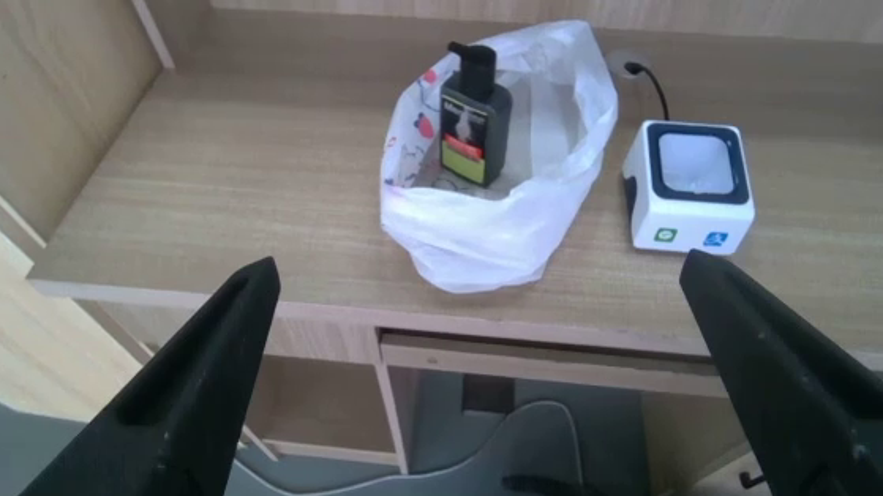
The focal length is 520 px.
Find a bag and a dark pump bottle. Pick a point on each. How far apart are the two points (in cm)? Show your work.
Bag: pixel (480, 236), depth ≈ 40.7 cm
Dark pump bottle: pixel (477, 101), depth ≈ 45.5 cm
Offset in the image plane ≈ 12.4 cm
Depth offset = 45.5 - 40.7 = 4.8 cm
Straight-line distance = √(offset in the image plane² + depth offset²) = √(12.4² + 4.8²) = 13.3 cm
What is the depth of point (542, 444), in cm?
108.6
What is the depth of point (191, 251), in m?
0.48
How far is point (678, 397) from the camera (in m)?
0.96
